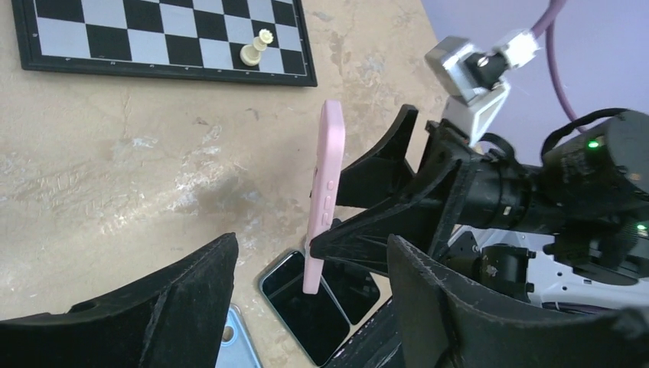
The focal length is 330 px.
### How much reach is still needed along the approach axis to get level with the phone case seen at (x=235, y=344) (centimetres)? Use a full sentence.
In the gripper's forward direction, the gap from the tips to the phone case seen at (x=235, y=344) measures 3.1 cm.

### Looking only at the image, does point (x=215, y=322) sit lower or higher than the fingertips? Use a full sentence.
Point (x=215, y=322) is lower in the image.

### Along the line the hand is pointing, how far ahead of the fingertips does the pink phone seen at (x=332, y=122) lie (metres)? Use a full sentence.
Measured along the approach axis, the fingertips are short of the pink phone seen at (x=332, y=122) by 0.087 m.

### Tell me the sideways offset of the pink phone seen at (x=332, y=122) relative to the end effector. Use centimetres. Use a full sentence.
The left/right gap between the gripper fingers and the pink phone seen at (x=332, y=122) measures 1.0 cm to the right.

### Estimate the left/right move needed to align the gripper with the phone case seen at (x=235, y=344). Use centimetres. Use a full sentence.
With respect to the gripper tips, the lateral displacement of the phone case seen at (x=235, y=344) is 9.7 cm to the left.

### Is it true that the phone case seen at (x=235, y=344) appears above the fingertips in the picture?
No.

